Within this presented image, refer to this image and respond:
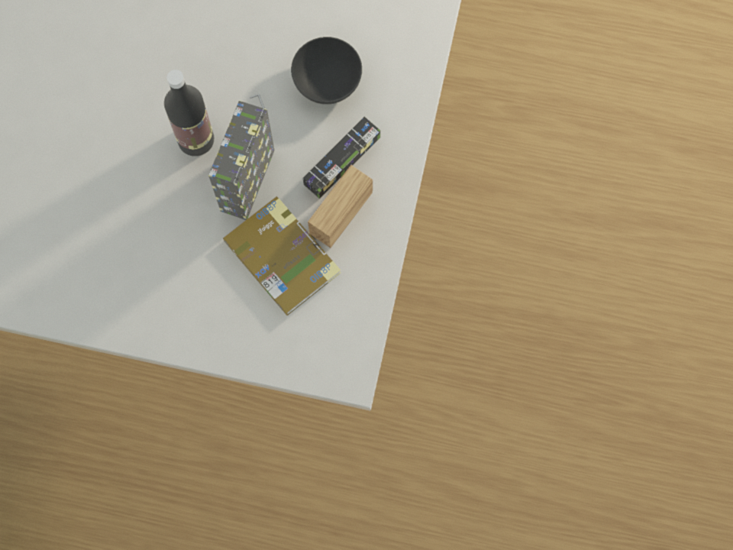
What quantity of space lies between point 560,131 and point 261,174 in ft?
4.10

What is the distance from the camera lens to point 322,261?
2.55 meters

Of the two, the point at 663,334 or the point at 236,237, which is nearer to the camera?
the point at 236,237

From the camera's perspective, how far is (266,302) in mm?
2546

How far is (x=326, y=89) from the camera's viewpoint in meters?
2.67

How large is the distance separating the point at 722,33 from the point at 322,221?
1.68 metres

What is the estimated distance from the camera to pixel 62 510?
3277mm

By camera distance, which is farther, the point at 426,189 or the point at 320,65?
the point at 426,189

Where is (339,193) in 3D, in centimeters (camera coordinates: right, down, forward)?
(-5.3, -16.0, 252.5)

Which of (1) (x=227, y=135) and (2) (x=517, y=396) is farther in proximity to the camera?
(2) (x=517, y=396)

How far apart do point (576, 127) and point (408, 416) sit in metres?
0.94

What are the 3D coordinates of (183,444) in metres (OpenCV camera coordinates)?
(-0.473, 0.439, 3.324)

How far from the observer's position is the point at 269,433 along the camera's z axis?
3.33m

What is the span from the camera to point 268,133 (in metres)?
2.51

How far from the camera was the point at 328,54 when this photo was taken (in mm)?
2675

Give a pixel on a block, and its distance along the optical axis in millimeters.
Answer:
(340, 206), 2517 millimeters

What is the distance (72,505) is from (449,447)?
3.203 feet

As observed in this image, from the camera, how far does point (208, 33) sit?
8.875ft
